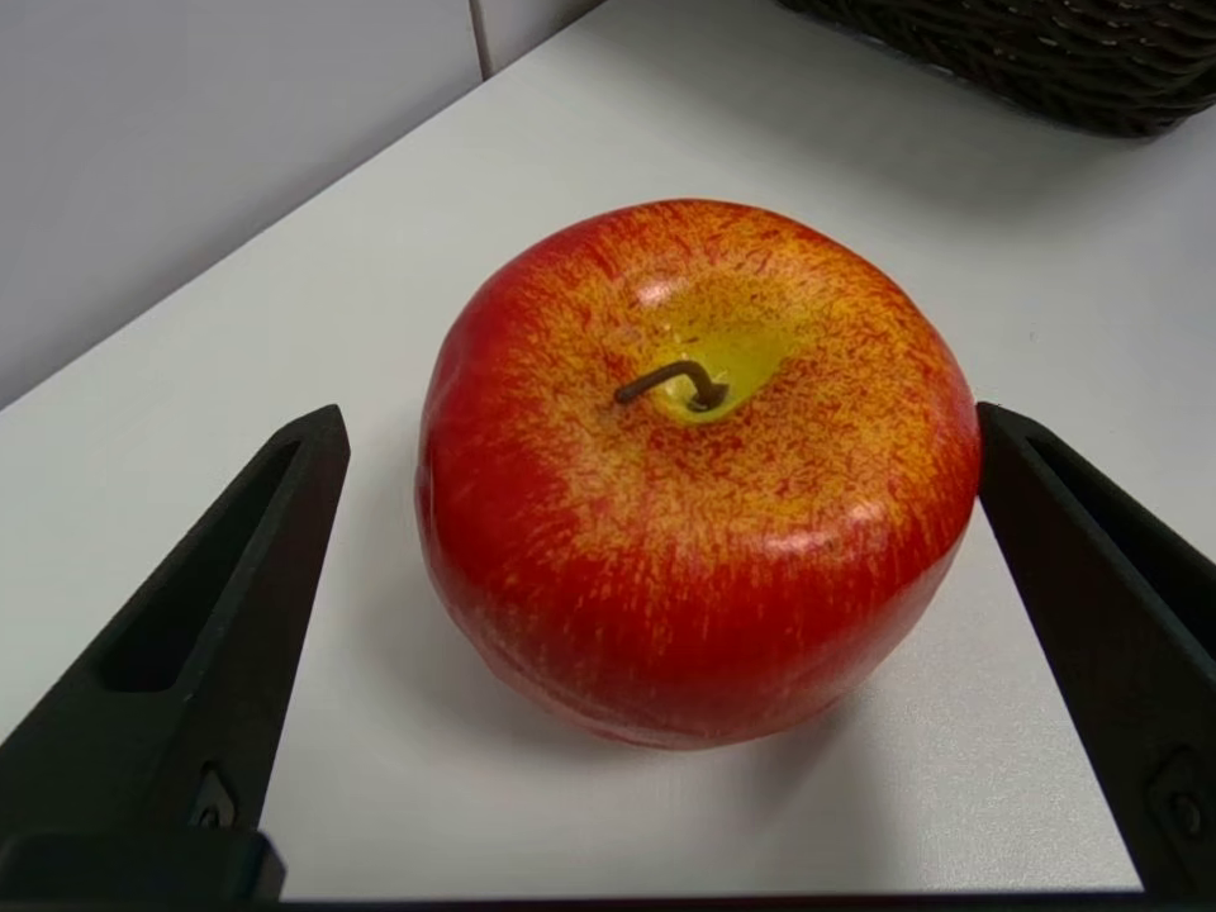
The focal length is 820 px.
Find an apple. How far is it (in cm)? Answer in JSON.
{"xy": [702, 438], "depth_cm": 10.1}
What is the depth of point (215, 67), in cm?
19.8
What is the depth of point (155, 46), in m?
0.18
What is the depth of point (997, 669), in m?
0.15
